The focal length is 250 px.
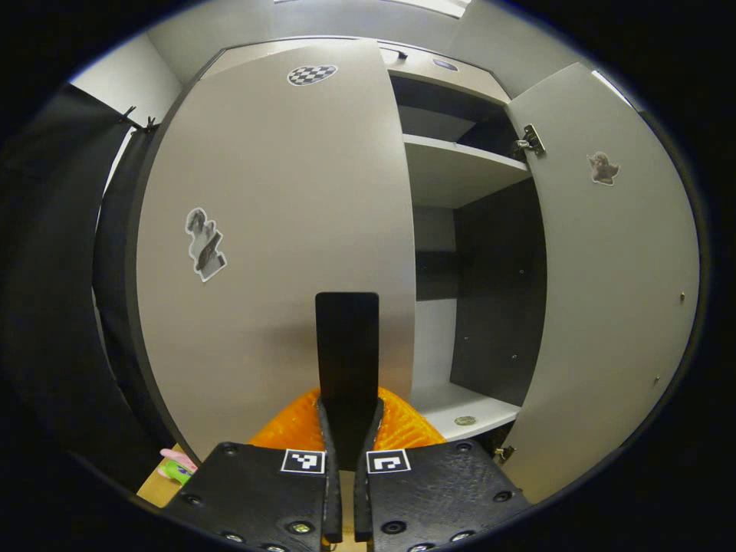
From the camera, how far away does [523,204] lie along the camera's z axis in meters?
0.312

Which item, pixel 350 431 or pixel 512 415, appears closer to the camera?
pixel 350 431

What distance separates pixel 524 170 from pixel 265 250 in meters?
0.355

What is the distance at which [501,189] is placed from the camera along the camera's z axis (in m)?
0.360

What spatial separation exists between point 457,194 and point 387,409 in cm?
42.1

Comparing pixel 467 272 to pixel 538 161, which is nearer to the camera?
pixel 538 161

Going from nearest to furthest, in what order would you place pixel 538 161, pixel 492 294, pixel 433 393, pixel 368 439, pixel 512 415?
pixel 368 439 < pixel 538 161 < pixel 512 415 < pixel 492 294 < pixel 433 393

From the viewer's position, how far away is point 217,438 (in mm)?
166

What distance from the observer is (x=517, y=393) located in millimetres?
304

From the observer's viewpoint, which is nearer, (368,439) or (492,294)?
(368,439)

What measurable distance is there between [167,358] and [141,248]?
4.60 inches

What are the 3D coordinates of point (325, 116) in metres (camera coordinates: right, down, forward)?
(-0.039, -0.182, 0.196)

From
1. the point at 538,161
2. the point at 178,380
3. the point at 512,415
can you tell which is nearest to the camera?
the point at 178,380

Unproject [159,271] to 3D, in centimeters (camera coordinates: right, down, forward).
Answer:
(-17.8, -0.6, 15.5)

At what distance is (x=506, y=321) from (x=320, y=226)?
352 millimetres

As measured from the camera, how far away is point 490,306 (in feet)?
1.358

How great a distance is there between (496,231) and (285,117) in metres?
0.380

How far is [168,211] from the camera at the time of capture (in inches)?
6.14

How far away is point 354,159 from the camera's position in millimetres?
201

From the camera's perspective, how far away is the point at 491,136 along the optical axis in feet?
1.061

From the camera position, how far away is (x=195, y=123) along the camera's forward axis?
0.159 metres

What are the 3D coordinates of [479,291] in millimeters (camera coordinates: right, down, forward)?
(220, 34, 448)

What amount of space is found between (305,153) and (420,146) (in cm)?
13.6
